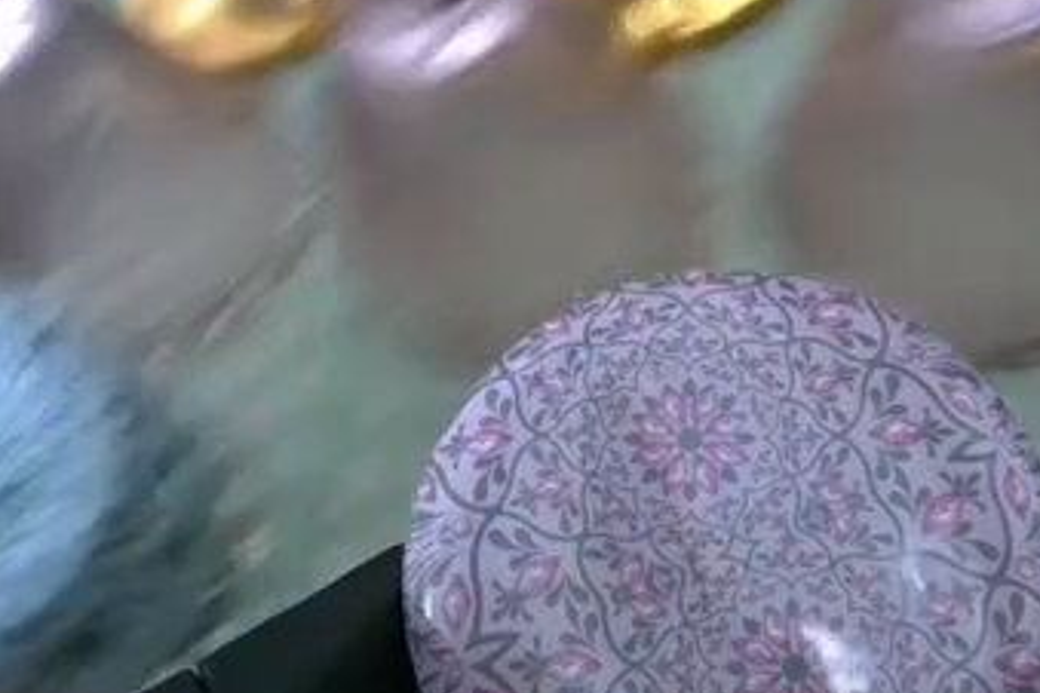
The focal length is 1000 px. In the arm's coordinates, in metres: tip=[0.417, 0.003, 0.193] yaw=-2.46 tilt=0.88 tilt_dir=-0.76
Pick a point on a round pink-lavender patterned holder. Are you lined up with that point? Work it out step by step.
Round pink-lavender patterned holder: pixel (740, 636)
Spot straight below the gripper: (732, 591)
Offset right in the picture ≈ 0.002 m
Offset up in the picture ≈ -0.013 m
Picture right, in the arm's axes = (cos(yaw), sin(yaw)) = (cos(-2.46), sin(-2.46)) = (-0.777, -0.630)
Picture up, in the arm's axes = (-sin(yaw), cos(yaw)) = (0.630, -0.777)
Move = offset right * picture right + offset up * picture up = 0.002 * (-0.777, -0.630) + (-0.013) * (0.630, -0.777) = (-0.010, 0.009) m
New position = tip + move = (0.417, 0.003) + (-0.010, 0.009) = (0.407, 0.012) m
Length of the move = sqrt((-0.010)^2 + 0.009^2) = 0.013 m
Lined up (within 0.02 m)? 0.013 < 0.02, so yes
